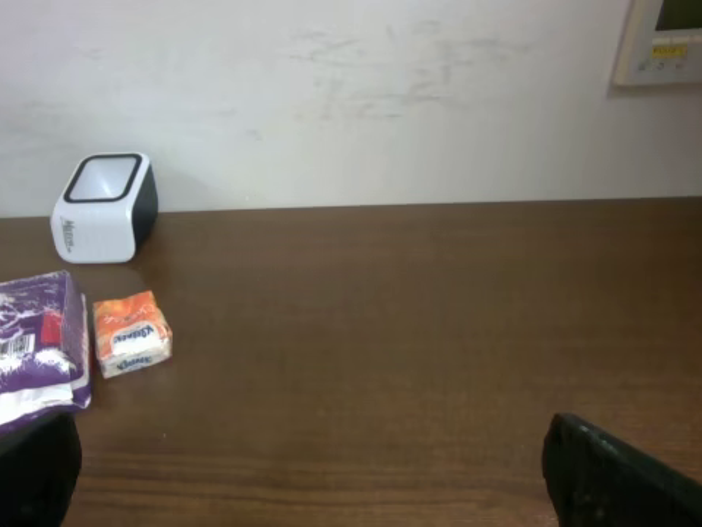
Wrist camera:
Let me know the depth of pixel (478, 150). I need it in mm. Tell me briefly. In this image, the depth of pixel (478, 150) is roughly 610 mm.
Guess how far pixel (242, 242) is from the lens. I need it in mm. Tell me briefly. Pixel (242, 242) sits 546 mm from the camera.
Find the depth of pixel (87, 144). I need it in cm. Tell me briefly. From the viewpoint of this photo, pixel (87, 144) is 57.9 cm away.
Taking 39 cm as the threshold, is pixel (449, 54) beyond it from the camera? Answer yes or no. Yes.
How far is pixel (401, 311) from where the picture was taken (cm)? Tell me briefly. Seen from the camera, pixel (401, 311) lies at a depth of 42.7 cm.
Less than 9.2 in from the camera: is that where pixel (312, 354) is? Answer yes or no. No.
